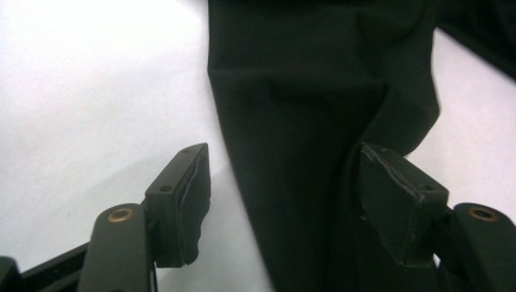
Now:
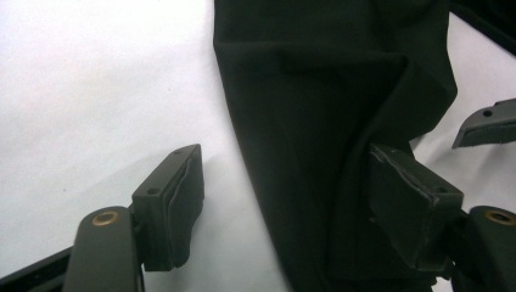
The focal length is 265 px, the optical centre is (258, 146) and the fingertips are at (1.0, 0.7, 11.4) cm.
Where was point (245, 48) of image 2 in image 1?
[237, 75]
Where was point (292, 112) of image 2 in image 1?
[283, 134]
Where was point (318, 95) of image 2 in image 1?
[307, 117]
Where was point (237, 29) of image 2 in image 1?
[231, 55]
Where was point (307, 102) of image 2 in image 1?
[296, 124]
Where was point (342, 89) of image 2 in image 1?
[330, 112]
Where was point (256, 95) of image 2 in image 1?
[248, 118]
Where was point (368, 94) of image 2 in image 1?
[354, 117]
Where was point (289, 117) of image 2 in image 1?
[279, 138]
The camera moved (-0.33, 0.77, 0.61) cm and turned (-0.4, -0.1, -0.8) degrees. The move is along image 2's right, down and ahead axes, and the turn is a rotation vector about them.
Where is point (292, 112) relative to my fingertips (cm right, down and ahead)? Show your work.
Match in image 1: (283, 134)
Lens distortion: small
With the camera's turn undone = (283, 134) rotated by (0.4, 0.1, 0.8) degrees = (284, 132)
Shift in y = 132 - 112 = 20 px
Pixels from centre = 132 - 146 = -14 px
Depth = (focal length * move down - pixels from centre * move ahead) / shift = (265 * 0.77 - (-14) * 0.61) / 20 = (204.05 - (-8.54)) / 20 = 212.59 / 20 = 10.6 cm
Right of the camera = (x - centre x) * depth / focal length = (292 - 258) * 10.6 / 265 = 1.4 cm
Down from the camera = (y - centre y) * depth / focal length = (112 - 146) * 10.6 / 265 = -1.4 cm
Offset = (right, down, depth) - fingertips = (1.4, -1.4, 10.6) - (1.0, 0.7, 11.4) = (0.4, -2.1, -0.8) cm
Between the fingers? no
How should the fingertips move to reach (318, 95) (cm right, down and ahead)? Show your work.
Match in image 1: (307, 117)
Lens distortion: small
With the camera's turn undone = (307, 117) rotated by (0.4, 0.1, 0.8) degrees = (308, 116)
Shift in y = 116 - 95 = 21 px
Pixels from centre = 116 - 146 = -30 px
Depth = (focal length * move down - pixels from centre * move ahead) / shift = (265 * 0.77 - (-30) * 0.61) / 21 = (204.05 - (-18.3)) / 21 = 222.35 / 21 = 10.6 cm
Right of the camera = (x - centre x) * depth / focal length = (318 - 258) * 10.6 / 265 = 2.4 cm
Down from the camera = (y - centre y) * depth / focal length = (95 - 146) * 10.6 / 265 = -2.0 cm
Offset = (right, down, depth) - fingertips = (2.4, -2.0, 10.6) - (1.0, 0.7, 11.4) = (1.4, -2.7, -0.8) cm
Between the fingers? no
